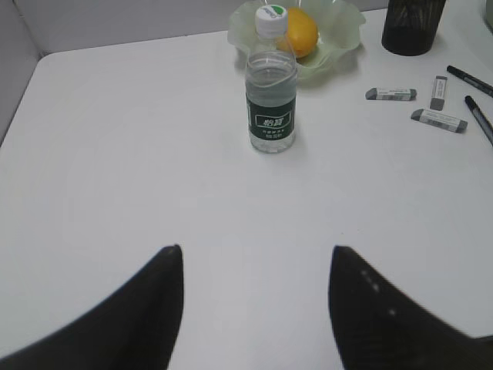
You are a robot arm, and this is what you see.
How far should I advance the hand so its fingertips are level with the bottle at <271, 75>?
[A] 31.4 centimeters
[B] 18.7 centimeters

[A] 31.4 centimeters

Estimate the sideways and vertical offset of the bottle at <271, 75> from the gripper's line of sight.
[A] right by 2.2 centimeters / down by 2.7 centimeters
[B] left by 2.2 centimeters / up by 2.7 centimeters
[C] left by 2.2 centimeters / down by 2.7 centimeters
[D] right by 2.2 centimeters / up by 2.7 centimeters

[D] right by 2.2 centimeters / up by 2.7 centimeters

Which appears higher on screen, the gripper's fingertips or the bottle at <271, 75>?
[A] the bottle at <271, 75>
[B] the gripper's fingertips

[A] the bottle at <271, 75>

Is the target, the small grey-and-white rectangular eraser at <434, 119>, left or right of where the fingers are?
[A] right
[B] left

[A] right

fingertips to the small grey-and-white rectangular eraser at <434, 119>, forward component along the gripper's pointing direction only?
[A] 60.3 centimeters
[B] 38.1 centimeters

[B] 38.1 centimeters

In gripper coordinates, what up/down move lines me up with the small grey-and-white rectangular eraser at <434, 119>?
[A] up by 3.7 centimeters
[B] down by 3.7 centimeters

[B] down by 3.7 centimeters

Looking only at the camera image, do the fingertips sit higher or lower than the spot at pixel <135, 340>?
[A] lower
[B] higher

[B] higher

